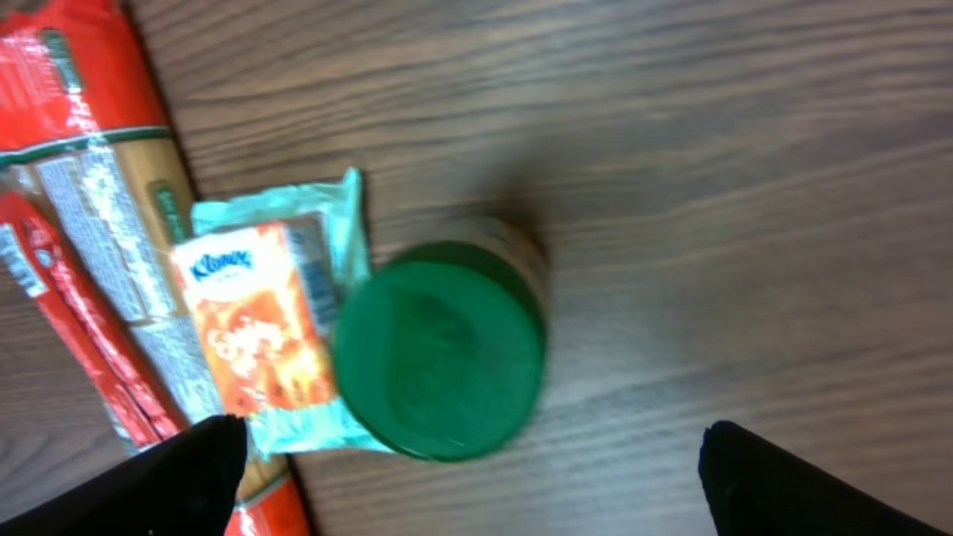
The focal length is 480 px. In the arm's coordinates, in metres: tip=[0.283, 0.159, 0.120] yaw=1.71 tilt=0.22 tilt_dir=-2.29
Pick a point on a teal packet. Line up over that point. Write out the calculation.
Teal packet: pixel (325, 201)
Going straight down, the gripper lands at: (494, 352)
Offset right in the picture ≈ -0.083 m
Offset up in the picture ≈ 0.031 m
Picture right, in the arm's axes = (cos(yaw), sin(yaw)) = (cos(1.71), sin(1.71)) = (-0.139, 0.990)
Picture up, in the arm's axes = (-sin(yaw), cos(yaw)) = (-0.990, -0.139)
Move = offset right × picture right + offset up × picture up = -0.083 × (-0.139, 0.990) + 0.031 × (-0.990, -0.139) = (-0.019, -0.086) m
Goal = tip + move = (0.283, 0.159) + (-0.019, -0.086) = (0.264, 0.073) m
Distance to move = √((-0.019)² + (-0.086)²) = 0.088 m
Lined up to begin with (within 0.02 m)? 0.088 ≥ 0.02, so no
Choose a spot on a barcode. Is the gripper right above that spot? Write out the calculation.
Barcode: pixel (32, 288)
Going straight down, the gripper lands at: (494, 352)
Offset right in the picture ≈ -0.207 m
Offset up in the picture ≈ -0.006 m (as if seen from straight overhead; perspective puts the point's pixel above the landing spot)
Picture right, in the arm's axes = (cos(yaw), sin(yaw)) = (cos(1.71), sin(1.71)) = (-0.139, 0.990)
Picture up, in the arm's axes = (-sin(yaw), cos(yaw)) = (-0.990, -0.139)
Move = offset right × picture right + offset up × picture up = -0.207 × (-0.139, 0.990) + (-0.006) × (-0.990, -0.139) = (0.035, -0.204) m
Goal = tip + move = (0.283, 0.159) + (0.035, -0.204) = (0.318, -0.045) m
Distance to move = √(0.035² + (-0.204)²) = 0.207 m
Lined up (within 0.02 m)? 0.207 ≥ 0.02, so no
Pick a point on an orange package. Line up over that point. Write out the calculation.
Orange package: pixel (249, 270)
Going straight down, the gripper lands at: (494, 352)
Offset right in the picture ≈ -0.098 m
Offset up in the picture ≈ 0.009 m
Picture right, in the arm's axes = (cos(yaw), sin(yaw)) = (cos(1.71), sin(1.71)) = (-0.139, 0.990)
Picture up, in the arm's axes = (-sin(yaw), cos(yaw)) = (-0.990, -0.139)
Move = offset right × picture right + offset up × picture up = -0.098 × (-0.139, 0.990) + 0.009 × (-0.990, -0.139) = (0.005, -0.098) m
Goal = tip + move = (0.283, 0.159) + (0.005, -0.098) = (0.288, 0.061) m
Distance to move = √(0.005² + (-0.098)²) = 0.098 m
Lined up to begin with (within 0.02 m)? 0.098 ≥ 0.02, so no
